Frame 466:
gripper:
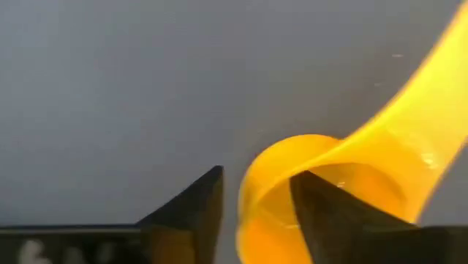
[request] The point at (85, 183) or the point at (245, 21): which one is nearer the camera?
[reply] The point at (245, 21)
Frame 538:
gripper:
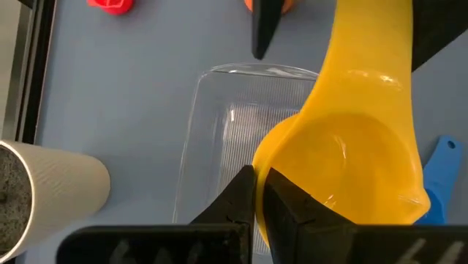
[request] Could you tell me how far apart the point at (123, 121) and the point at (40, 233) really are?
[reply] 17.5 centimetres
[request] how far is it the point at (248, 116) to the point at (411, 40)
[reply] 25.5 centimetres
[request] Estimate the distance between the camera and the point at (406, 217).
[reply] 9.6 centimetres
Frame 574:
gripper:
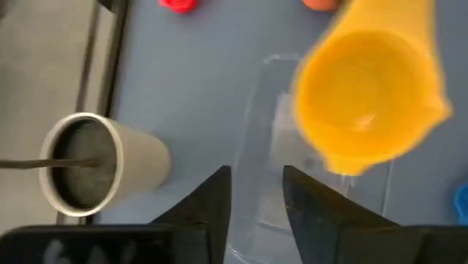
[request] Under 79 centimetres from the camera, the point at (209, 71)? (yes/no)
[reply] Yes
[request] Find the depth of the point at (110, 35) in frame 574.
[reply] 46.0 centimetres
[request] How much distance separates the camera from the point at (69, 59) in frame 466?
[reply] 9.9 centimetres
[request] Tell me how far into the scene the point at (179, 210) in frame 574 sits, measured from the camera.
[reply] 6.6 centimetres
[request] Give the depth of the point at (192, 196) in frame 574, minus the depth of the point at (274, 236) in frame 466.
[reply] -3.9 centimetres
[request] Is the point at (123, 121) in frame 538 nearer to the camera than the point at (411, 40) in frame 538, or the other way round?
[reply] The point at (411, 40) in frame 538
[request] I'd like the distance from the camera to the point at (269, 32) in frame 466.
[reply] 10.3 centimetres
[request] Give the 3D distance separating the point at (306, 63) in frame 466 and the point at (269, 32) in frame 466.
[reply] 2.3 centimetres
